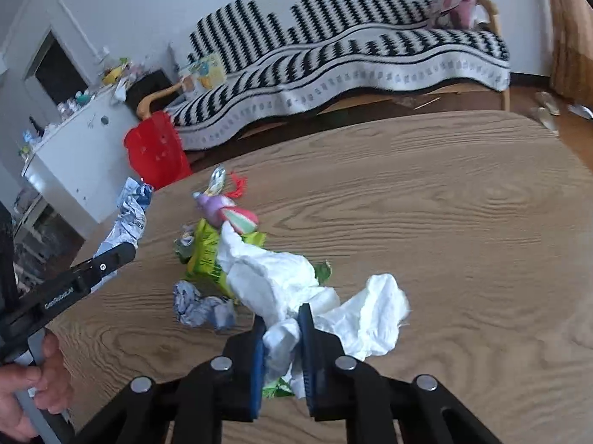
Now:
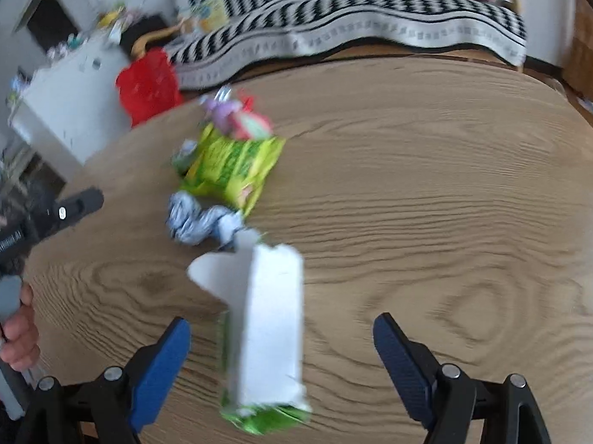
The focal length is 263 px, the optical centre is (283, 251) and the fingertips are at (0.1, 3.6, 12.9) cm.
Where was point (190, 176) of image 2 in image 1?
[190, 266]
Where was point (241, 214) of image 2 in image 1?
[231, 302]
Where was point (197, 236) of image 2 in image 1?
[197, 320]
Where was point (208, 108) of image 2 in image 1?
[200, 204]
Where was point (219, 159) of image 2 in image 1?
[212, 255]
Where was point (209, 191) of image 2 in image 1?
[205, 281]
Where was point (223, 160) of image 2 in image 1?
[214, 255]
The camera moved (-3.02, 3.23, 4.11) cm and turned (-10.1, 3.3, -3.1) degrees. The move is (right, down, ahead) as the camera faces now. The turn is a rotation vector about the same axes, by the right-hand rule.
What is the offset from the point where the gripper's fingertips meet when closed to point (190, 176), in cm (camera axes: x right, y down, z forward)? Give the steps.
In image 1: (190, 266)
Lens distortion: too large to triangulate
Estimated depth ≈ 21.4 cm
Right of the camera ≈ -8.1 cm
Down from the camera ≈ -6.6 cm
Offset = (right, down, depth) − fingertips = (-8.1, -6.6, 21.4) − (0.1, 3.6, 12.9) = (-8.2, -10.2, 8.5) cm
Between the fingers? no
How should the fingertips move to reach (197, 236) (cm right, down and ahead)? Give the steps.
In image 1: (197, 320)
Lens distortion: too large to triangulate
Estimated depth ≈ 21.0 cm
Right of the camera ≈ -7.2 cm
Down from the camera ≈ -1.3 cm
Offset = (right, down, depth) − fingertips = (-7.2, -1.3, 21.0) − (0.1, 3.6, 12.9) = (-7.3, -4.9, 8.1) cm
Between the fingers? no
